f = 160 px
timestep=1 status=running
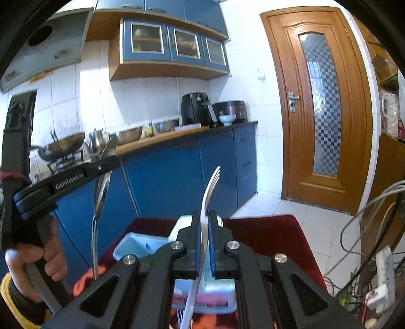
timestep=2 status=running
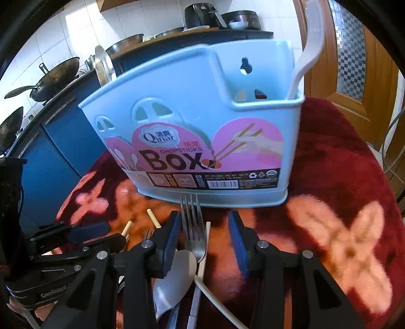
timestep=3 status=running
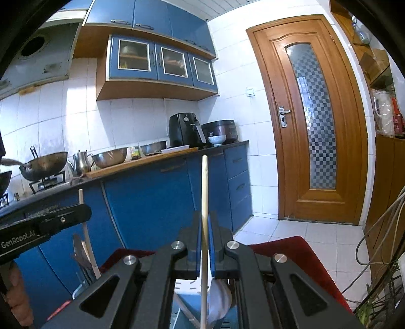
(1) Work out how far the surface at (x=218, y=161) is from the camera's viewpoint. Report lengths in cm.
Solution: 110.0 cm
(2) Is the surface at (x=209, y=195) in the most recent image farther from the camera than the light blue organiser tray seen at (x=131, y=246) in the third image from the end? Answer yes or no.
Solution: yes
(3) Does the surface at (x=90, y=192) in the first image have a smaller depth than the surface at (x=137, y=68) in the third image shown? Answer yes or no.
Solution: yes
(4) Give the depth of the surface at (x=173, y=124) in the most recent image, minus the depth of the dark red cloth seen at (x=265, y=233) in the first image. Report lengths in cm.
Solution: 75.5 cm
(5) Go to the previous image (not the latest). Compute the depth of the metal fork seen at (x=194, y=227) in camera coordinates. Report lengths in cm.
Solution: 13.4 cm
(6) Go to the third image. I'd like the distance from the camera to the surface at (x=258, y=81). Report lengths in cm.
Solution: 115.9 cm
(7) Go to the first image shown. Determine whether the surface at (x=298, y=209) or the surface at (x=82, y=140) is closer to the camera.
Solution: the surface at (x=82, y=140)
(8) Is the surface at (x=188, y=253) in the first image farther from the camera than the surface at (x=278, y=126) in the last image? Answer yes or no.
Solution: no
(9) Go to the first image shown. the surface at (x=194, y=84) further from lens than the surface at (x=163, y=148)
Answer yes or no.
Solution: yes
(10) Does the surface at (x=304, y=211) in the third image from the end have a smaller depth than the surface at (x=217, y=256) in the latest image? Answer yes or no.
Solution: no
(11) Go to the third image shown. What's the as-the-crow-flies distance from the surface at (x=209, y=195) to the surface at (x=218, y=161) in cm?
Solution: 25.8 cm
